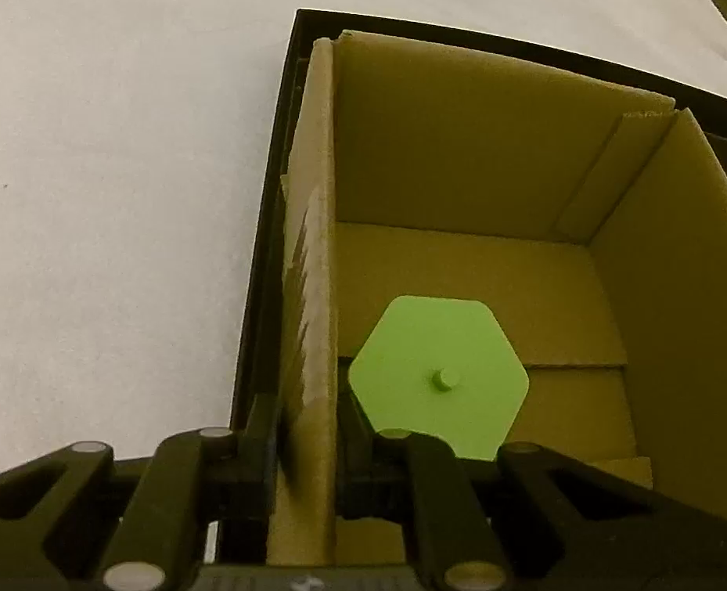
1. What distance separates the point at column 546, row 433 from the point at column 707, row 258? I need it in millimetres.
Looks like 93 millimetres.
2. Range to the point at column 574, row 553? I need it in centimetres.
Its depth is about 6 centimetres.
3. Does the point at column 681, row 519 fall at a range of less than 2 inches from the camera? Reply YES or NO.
NO
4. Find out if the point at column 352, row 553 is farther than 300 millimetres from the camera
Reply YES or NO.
NO
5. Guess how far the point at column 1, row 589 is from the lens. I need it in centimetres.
Roughly 5 centimetres.
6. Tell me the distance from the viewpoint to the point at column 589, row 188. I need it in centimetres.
Roughly 24 centimetres.
